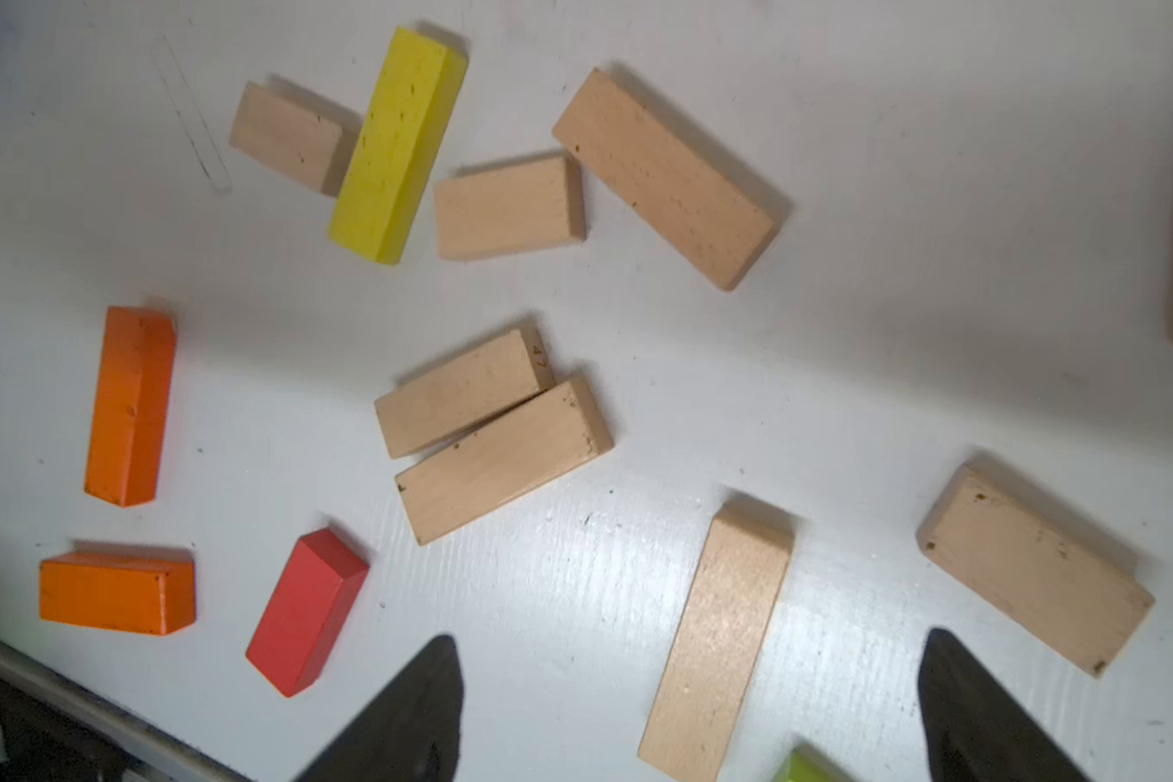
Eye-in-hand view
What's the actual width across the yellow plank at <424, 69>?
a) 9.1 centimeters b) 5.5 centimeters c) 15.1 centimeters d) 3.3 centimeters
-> d) 3.3 centimeters
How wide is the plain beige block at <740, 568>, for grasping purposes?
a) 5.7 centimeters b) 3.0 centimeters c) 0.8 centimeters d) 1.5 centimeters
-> b) 3.0 centimeters
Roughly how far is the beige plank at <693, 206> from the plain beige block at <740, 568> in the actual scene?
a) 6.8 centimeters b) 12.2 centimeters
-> b) 12.2 centimeters
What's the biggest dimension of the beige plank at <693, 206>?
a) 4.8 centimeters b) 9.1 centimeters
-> b) 9.1 centimeters
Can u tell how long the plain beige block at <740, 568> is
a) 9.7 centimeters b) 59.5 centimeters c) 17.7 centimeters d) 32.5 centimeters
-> a) 9.7 centimeters
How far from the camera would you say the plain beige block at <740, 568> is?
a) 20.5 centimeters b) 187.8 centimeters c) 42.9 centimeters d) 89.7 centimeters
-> a) 20.5 centimeters
